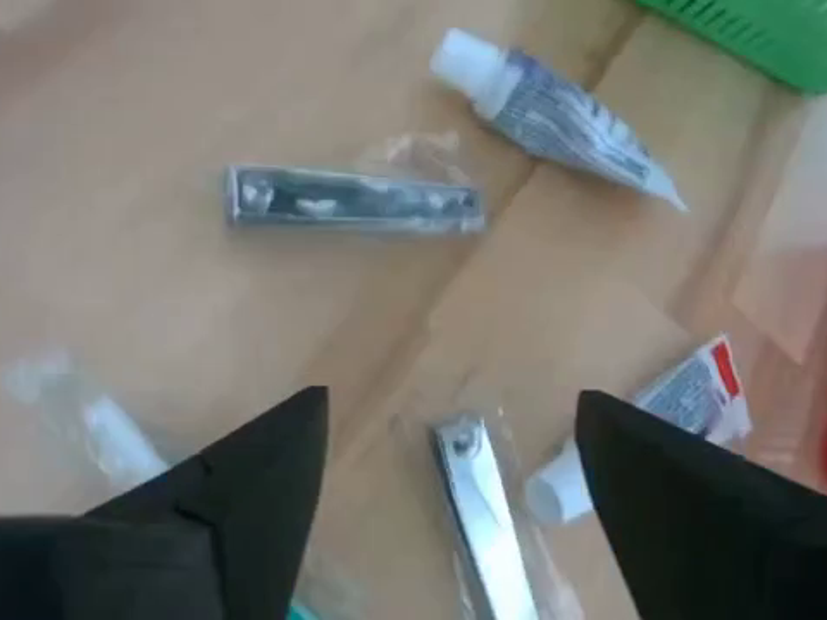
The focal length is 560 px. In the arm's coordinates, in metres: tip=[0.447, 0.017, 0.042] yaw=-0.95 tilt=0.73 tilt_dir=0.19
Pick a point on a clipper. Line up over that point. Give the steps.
Clipper: pixel (467, 491)
Spot straight below the gripper: (384, 430)
Gap right in the picture ≈ 0.023 m
Gap up in the picture ≈ -0.016 m
Picture right, in the arm's axes = (cos(yaw), sin(yaw)) = (cos(-0.95), sin(-0.95)) = (0.582, -0.813)
Picture up, in the arm's axes = (-sin(yaw), cos(yaw)) = (0.813, 0.582)
Move = gap right × picture right + gap up × picture up = 0.023 × (0.582, -0.813) + (-0.016) × (0.813, 0.582) = (0.000, -0.028) m
Target = tip + move = (0.447, 0.017) + (0.000, -0.028) = (0.447, -0.011) m
Length of the move = √(0.000² + (-0.028)²) = 0.028 m
Lined up before moving (within 0.02 m)? 0.028 ≥ 0.02, so no
